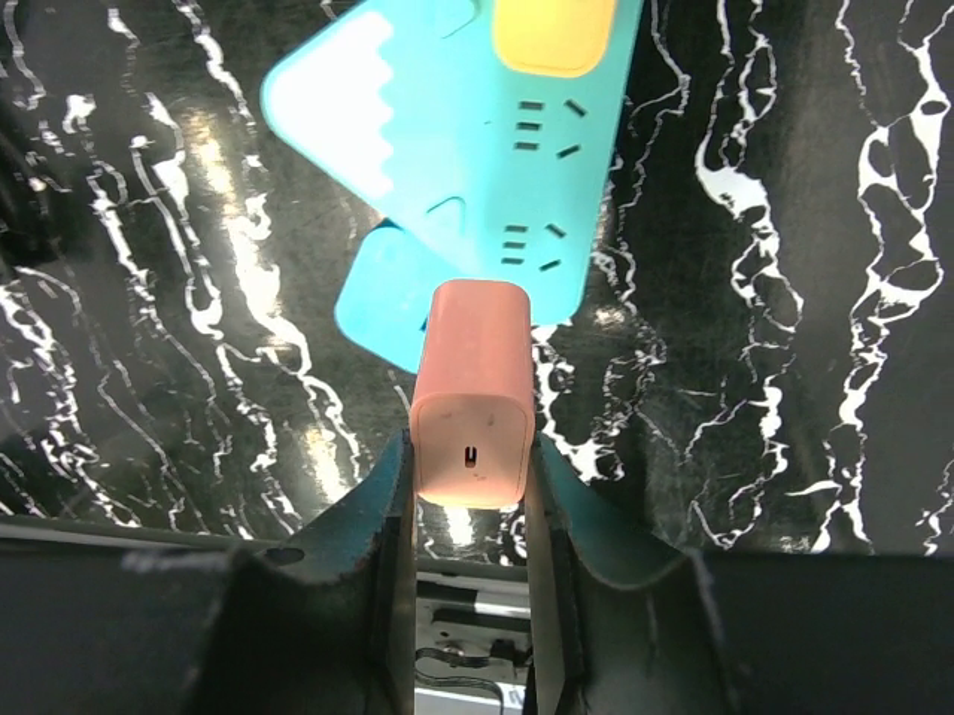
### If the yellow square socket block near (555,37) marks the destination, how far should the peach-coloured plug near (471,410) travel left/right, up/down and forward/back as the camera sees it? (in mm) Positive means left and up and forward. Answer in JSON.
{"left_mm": -20, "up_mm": 90, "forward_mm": 16}

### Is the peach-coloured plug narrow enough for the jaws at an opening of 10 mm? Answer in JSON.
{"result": false}

